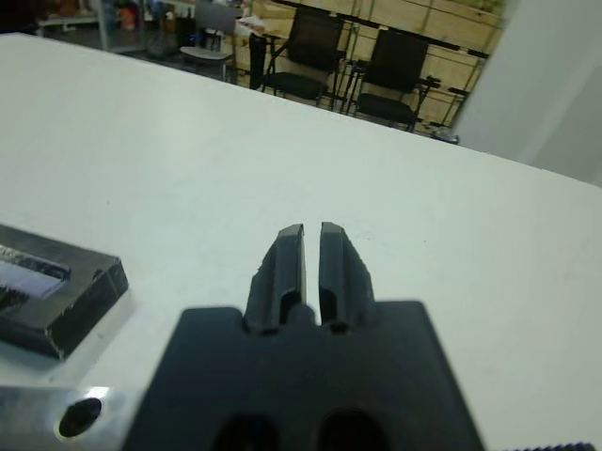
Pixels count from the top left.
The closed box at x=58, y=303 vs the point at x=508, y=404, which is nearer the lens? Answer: The closed box at x=58, y=303 is nearer the lens.
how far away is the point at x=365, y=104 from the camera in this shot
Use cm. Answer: Looks like 216.9 centimeters.
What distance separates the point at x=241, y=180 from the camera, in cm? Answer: The depth is 31.6 centimeters.
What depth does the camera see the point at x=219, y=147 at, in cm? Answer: About 36.6 centimeters from the camera.
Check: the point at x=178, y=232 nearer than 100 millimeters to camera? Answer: no
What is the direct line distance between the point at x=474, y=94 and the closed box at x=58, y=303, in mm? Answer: Straight line: 2860 millimeters.
